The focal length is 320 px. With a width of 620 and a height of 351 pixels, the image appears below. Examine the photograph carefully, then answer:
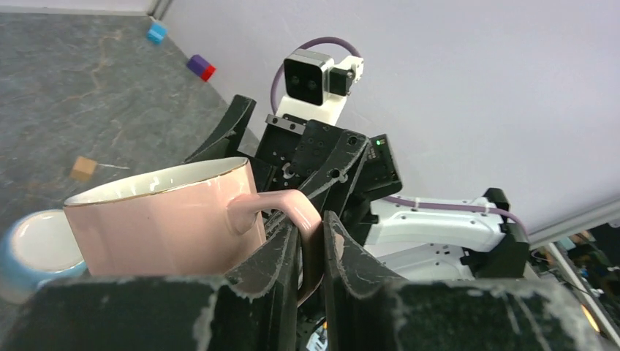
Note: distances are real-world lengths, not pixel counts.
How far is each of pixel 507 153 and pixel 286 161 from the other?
57.8 centimetres

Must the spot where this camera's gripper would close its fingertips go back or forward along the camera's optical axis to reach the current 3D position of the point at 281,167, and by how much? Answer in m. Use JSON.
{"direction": "forward", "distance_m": 0.150}

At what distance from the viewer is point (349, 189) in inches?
10.05

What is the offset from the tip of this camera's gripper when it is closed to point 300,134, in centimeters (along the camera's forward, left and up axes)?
(14.4, 1.1, 5.7)

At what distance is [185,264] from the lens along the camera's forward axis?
12.7cm

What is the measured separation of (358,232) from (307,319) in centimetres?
31.6

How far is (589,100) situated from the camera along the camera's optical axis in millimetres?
588

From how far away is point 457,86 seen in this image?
655 millimetres

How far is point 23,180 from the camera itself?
1.395ft

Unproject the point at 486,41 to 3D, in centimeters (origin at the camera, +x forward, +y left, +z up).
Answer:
(60.6, -33.2, 26.2)

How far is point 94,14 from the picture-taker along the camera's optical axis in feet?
2.185

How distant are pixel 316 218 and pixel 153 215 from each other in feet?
0.203

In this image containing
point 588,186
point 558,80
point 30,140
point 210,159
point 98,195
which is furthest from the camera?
point 588,186

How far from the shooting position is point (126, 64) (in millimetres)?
656

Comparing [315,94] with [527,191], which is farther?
[527,191]

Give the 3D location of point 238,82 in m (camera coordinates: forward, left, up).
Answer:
(0.826, 0.200, 0.245)

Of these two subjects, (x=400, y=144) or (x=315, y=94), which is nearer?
(x=315, y=94)

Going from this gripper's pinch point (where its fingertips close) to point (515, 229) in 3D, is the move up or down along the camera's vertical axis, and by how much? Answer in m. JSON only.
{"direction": "down", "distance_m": 0.051}

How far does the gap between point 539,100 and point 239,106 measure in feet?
2.002

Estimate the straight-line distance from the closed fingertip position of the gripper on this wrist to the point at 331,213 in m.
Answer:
0.015

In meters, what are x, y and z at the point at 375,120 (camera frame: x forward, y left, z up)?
(0.742, -0.142, 0.132)

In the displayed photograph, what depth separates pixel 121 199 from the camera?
0.388ft

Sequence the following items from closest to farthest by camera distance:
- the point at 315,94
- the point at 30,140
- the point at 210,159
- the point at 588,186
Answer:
the point at 210,159
the point at 315,94
the point at 30,140
the point at 588,186

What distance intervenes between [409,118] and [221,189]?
0.650m

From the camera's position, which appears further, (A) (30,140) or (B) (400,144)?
(B) (400,144)

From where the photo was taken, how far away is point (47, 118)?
488mm

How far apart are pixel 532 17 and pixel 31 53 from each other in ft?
2.872
